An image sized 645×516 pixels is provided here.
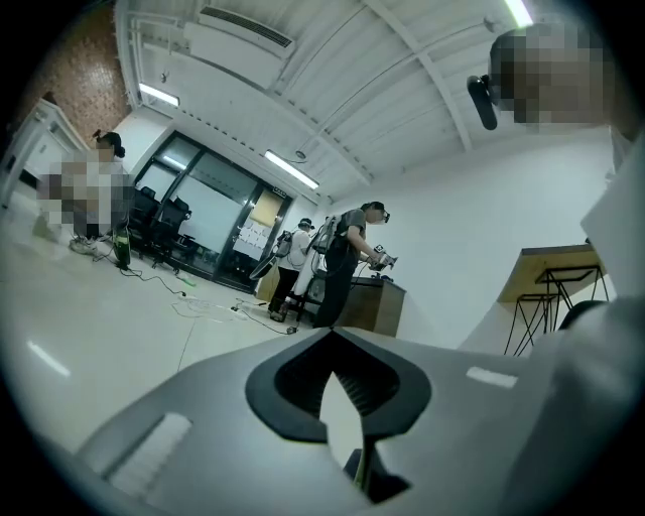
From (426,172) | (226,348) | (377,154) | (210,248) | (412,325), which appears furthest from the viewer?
(210,248)

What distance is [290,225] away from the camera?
3585 mm

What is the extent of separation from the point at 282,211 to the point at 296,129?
76.59 inches

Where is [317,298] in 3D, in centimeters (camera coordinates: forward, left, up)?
(239.7, 13.5, -71.5)

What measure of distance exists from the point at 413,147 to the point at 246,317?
3228 millimetres

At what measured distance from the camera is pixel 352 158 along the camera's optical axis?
2504 mm

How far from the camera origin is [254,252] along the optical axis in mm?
3256

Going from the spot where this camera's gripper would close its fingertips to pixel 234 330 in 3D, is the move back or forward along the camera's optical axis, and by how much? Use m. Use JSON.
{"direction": "forward", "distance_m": 0.824}

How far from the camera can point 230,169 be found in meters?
2.990

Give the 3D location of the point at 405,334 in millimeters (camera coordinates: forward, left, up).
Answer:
(1357, -815, -819)

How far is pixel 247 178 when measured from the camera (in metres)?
3.227

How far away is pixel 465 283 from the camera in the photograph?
43.81 inches

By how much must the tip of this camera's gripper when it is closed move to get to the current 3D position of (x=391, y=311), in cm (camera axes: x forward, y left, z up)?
(125.1, -62.6, -50.4)

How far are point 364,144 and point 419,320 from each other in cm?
271.3

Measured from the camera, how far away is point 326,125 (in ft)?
6.454

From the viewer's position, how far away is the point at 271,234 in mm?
3517

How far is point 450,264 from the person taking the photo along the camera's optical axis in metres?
1.281

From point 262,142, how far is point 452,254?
3.780m

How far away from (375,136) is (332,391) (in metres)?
3.013

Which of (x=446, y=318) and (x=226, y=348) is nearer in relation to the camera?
(x=226, y=348)

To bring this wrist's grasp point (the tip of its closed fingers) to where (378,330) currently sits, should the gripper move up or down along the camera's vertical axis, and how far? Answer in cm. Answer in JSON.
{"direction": "down", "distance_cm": 61.4}

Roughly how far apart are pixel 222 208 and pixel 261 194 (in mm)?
992

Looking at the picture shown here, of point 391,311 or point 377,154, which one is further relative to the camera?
point 377,154

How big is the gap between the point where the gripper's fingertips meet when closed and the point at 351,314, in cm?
143.9

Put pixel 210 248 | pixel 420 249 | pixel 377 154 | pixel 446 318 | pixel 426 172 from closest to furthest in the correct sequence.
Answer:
pixel 446 318
pixel 420 249
pixel 426 172
pixel 377 154
pixel 210 248

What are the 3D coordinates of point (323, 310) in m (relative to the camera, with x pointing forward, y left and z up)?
(1.213, 0.027, -0.467)

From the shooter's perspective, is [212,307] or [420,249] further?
[420,249]
